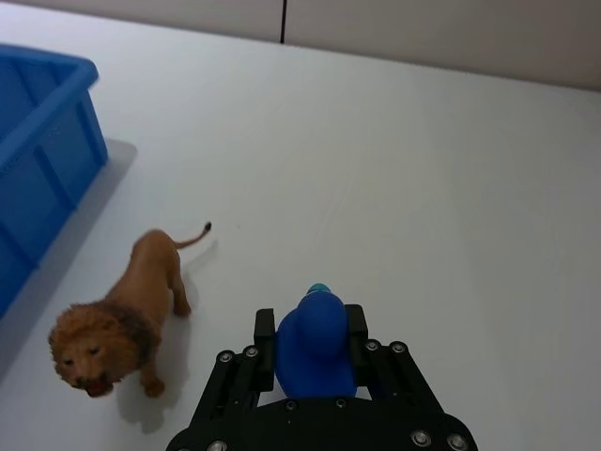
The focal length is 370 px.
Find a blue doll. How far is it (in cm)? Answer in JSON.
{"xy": [315, 356], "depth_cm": 15.3}
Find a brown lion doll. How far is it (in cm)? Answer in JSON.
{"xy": [118, 324], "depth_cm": 13.5}
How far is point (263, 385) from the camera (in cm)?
14.2
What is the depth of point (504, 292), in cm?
24.7
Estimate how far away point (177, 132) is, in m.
0.320
